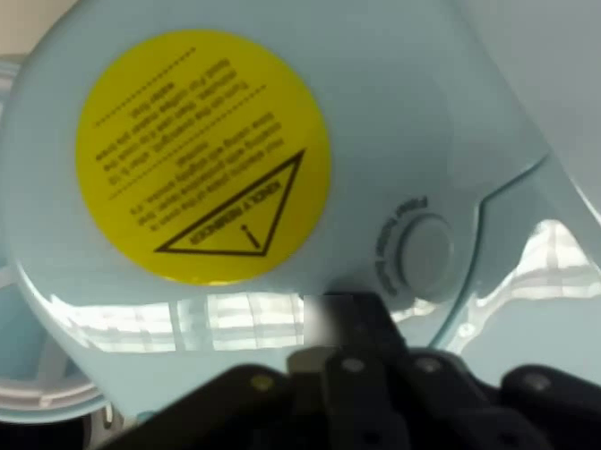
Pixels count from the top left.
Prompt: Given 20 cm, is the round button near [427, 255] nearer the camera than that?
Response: yes

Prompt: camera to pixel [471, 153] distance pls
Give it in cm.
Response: 16.2

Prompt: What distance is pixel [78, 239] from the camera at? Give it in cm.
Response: 16.8

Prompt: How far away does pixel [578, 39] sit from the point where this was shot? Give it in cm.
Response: 15.9

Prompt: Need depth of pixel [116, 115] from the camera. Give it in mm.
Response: 159

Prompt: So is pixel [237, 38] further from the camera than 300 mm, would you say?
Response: no

